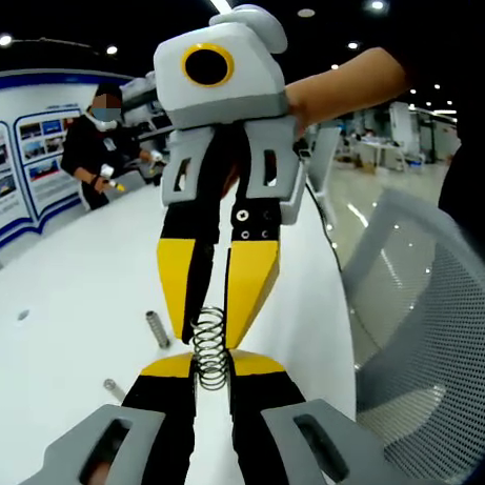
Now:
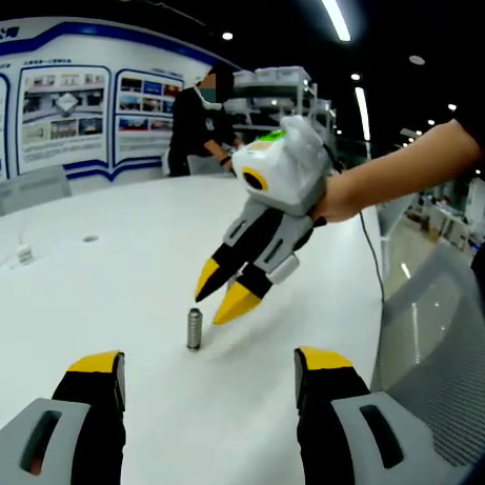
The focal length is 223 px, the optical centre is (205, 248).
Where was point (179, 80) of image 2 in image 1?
[75, 110]
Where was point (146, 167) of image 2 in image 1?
[68, 208]
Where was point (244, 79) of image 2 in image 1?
[138, 87]
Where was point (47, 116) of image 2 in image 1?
out of view
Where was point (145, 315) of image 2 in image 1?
[87, 388]
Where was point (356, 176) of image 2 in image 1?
moved
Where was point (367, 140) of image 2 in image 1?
hidden
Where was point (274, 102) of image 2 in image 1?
hidden
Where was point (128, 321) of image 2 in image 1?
[75, 400]
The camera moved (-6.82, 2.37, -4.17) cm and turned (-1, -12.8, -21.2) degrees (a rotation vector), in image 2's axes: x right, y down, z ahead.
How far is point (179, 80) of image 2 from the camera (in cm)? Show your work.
Match in image 1: (75, 110)
Lens distortion: too large to triangulate
Depth ≈ 220.5 cm
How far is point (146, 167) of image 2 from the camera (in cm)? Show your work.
Match in image 1: (68, 208)
Lens distortion: too large to triangulate
Depth ≈ 243.3 cm
